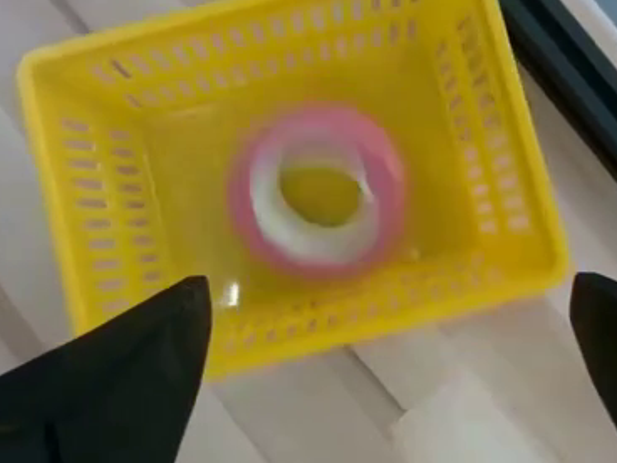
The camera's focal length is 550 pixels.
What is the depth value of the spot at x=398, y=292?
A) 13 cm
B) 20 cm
B

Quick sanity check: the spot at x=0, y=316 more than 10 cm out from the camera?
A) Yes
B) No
A

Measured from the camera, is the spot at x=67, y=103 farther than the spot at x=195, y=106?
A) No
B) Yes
A

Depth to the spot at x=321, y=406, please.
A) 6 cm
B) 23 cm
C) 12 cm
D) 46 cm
B

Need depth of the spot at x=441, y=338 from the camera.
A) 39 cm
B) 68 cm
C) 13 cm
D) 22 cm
D

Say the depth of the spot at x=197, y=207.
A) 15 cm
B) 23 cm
B

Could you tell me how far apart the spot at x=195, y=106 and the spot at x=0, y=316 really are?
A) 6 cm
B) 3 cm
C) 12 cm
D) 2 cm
C

